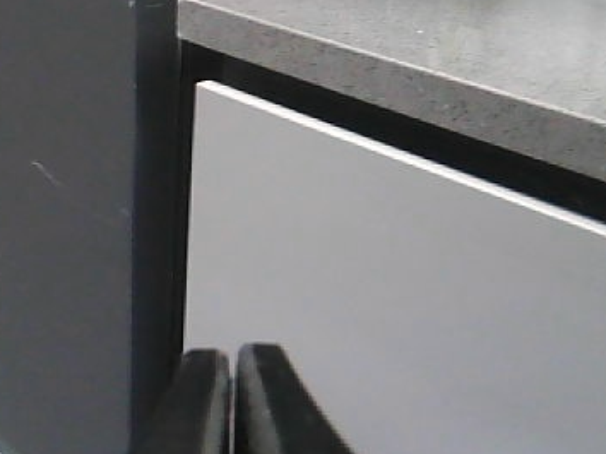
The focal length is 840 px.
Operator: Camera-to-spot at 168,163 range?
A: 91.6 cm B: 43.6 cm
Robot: A
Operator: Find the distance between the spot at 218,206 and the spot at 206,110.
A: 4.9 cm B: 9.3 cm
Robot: B
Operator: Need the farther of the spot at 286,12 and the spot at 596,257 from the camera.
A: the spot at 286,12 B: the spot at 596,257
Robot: A
